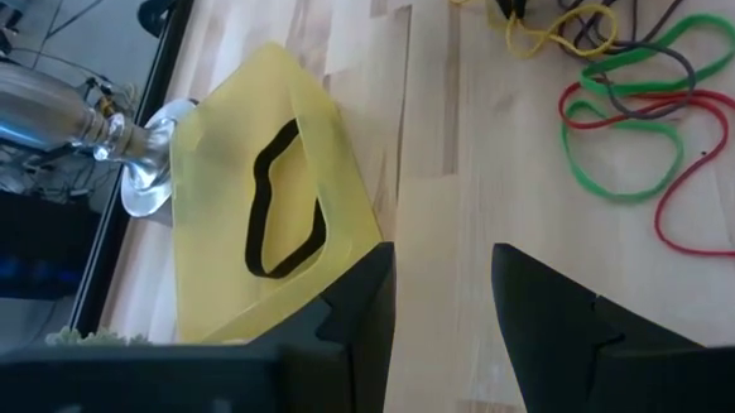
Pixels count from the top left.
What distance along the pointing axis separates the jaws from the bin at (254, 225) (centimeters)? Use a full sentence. In the pointing direction, the distance still to close between the jaws and the bin at (254, 225) is 20.0 cm.
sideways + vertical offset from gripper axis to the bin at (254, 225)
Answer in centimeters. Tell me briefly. Go 13.3 cm to the left and 8.3 cm down.
